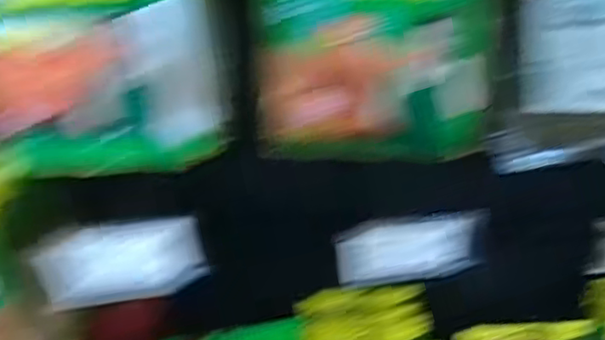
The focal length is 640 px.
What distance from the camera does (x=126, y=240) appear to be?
42.4 cm

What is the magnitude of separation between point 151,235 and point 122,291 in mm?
46

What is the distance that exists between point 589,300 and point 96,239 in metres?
0.606

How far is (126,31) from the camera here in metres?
0.423

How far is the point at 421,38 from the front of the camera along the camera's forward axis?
1.469 feet

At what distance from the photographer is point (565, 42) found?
47.2 centimetres

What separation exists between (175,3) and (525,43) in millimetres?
252

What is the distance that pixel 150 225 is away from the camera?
0.423 metres

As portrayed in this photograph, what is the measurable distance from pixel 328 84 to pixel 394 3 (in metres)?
0.074

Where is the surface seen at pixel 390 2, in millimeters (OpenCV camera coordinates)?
(61, -108, 436)

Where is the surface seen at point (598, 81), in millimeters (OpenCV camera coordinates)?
(224, -69, 462)

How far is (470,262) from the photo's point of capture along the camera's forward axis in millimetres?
434

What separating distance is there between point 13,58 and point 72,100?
0.037 metres

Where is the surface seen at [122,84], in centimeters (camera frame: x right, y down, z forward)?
(-10.3, -4.8, 43.4)

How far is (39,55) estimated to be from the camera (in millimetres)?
441

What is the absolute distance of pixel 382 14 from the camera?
17.40 inches

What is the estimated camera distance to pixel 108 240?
0.424 meters
